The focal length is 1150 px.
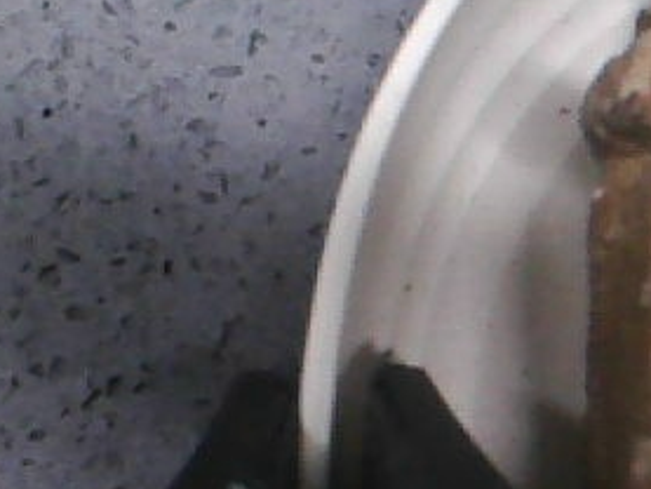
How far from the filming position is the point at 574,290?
6.03 inches

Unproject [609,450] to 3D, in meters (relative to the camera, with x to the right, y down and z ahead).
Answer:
(0.028, 0.020, 0.116)

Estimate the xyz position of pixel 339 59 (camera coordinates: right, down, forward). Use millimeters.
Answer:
(2, -24, 151)

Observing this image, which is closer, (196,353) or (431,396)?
(431,396)

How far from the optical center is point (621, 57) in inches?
4.48

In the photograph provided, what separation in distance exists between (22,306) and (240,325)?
0.085 ft

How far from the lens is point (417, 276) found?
0.142 m

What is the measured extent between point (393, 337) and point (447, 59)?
3.3 centimetres

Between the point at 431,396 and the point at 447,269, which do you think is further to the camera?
the point at 447,269

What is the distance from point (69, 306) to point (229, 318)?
1.9 centimetres

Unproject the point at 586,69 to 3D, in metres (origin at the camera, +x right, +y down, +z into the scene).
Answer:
(0.035, -0.024, 0.154)

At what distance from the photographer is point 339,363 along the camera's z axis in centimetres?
11.6

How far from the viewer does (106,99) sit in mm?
143

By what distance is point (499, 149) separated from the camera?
0.150 metres

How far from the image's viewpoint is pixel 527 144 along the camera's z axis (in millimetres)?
152

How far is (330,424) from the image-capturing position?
0.373ft

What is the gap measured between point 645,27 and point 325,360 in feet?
0.223

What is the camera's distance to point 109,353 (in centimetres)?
13.7

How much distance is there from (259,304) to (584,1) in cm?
5.9

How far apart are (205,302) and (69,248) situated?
0.058ft

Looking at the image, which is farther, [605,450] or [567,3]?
[567,3]
